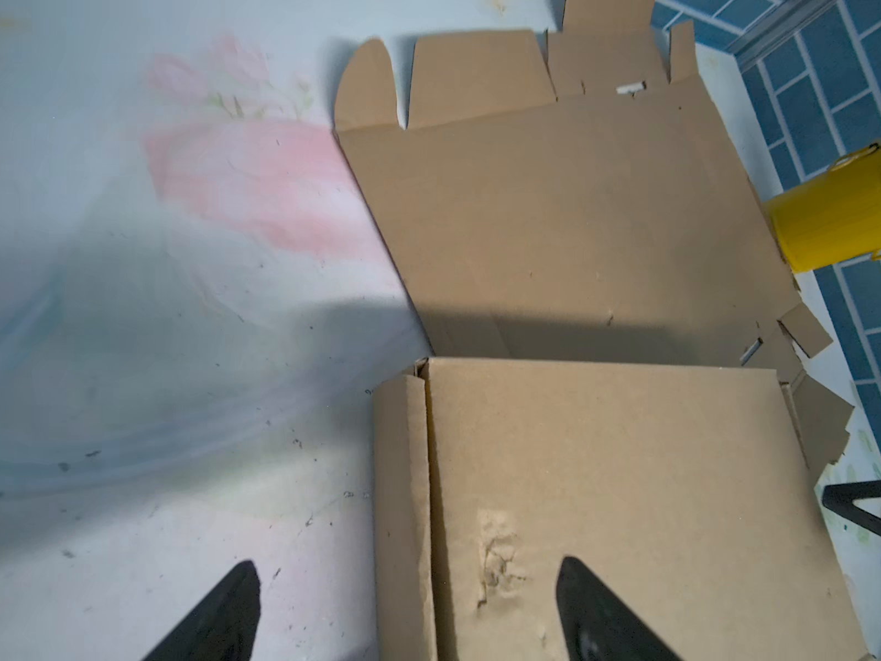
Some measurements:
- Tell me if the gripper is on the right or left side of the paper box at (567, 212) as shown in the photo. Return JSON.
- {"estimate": "left"}
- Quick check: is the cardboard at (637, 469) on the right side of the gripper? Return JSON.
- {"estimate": true}
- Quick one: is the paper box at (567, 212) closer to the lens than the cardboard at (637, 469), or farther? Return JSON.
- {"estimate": "farther"}
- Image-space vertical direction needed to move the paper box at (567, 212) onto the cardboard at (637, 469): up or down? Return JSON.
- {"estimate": "down"}
